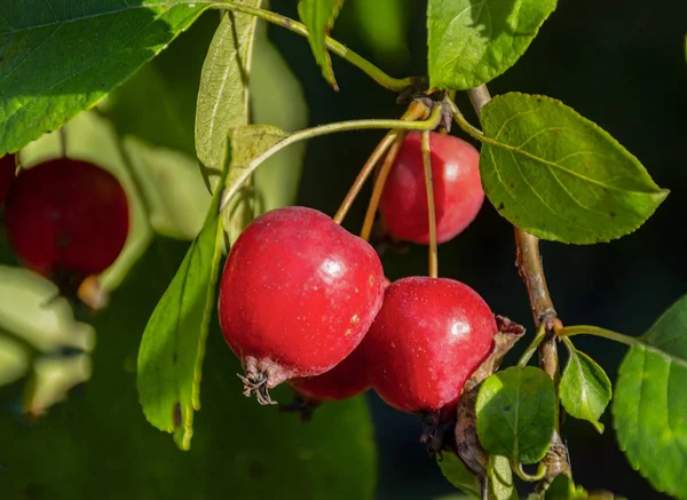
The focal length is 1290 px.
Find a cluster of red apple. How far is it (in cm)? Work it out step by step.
Position in the image: (352, 300)
Edge pixels: (242, 359), (482, 199)
Size in the image = √((482 - 242)² + (359 - 199)²) = 288 px
Actual size ≈ 4.4 cm
Depth = focal length × actual size / size in the image = 1290 × 4.4 / 288 = 19.7 cm
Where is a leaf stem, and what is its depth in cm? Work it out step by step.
Position in the image: (325, 132)
Edge pixels: (224, 187), (440, 106)
Size in the image = √((440 - 224)² + (187 - 106)²) = 231 px
Actual size ≈ 3.5 cm
Depth = focal length × actual size / size in the image = 1290 × 3.5 / 231 = 19.5 cm
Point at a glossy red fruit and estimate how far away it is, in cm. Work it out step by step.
Position in the image: (297, 296)
Edge pixels: (253, 393), (331, 219)
Size in the image = √((331 - 253)² + (393 - 219)²) = 191 px
Actual size ≈ 2.8 cm
Depth = focal length × actual size / size in the image = 1290 × 2.8 / 191 = 18.9 cm
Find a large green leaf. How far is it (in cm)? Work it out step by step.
Position in the image: (181, 336)
Edge pixels: (160, 428), (218, 190)
Size in the image = √((218 - 160)² + (428 - 190)²) = 245 px
Actual size ≈ 3.5 cm
Depth = focal length × actual size / size in the image = 1290 × 3.5 / 245 = 18.4 cm
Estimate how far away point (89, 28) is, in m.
0.203
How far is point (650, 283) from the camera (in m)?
0.271
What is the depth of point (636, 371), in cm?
19.6
